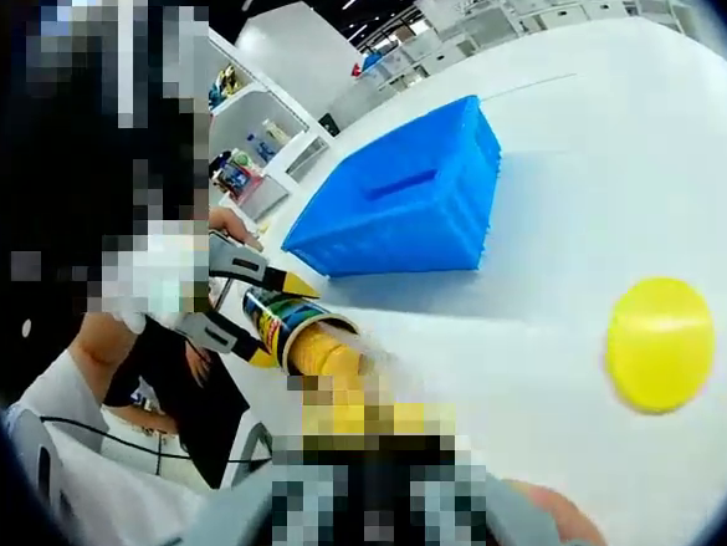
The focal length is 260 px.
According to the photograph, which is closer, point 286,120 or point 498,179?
point 498,179

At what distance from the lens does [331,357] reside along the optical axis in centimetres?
15.1

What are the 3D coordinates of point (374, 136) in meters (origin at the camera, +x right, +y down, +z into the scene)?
(0.026, -0.382, 0.663)

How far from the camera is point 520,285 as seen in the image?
148mm

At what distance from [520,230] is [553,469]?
0.163 metres

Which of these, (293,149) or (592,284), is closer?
(592,284)

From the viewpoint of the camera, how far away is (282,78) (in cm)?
205.2

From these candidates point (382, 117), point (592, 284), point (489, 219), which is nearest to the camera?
point (592, 284)

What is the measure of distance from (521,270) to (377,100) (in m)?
2.398

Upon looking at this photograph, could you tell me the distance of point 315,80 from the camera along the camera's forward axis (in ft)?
6.762

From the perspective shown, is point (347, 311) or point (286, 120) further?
point (286, 120)

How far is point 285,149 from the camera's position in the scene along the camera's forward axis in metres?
1.025

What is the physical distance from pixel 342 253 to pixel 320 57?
294.8cm

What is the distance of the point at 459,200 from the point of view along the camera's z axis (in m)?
0.155

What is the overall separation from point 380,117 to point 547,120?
0.716 metres

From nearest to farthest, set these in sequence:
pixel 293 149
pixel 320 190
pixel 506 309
1. pixel 506 309
2. pixel 320 190
3. pixel 293 149

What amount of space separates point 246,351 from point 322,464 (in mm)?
203

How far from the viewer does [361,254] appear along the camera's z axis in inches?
9.34

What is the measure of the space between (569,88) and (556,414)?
1.271 feet

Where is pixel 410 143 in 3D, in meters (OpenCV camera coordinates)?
(0.053, -0.152, 0.278)

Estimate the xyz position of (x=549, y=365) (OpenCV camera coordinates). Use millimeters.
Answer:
(98, 49, 107)

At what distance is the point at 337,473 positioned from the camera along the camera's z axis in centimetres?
6.0

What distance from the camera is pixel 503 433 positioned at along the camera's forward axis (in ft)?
0.340
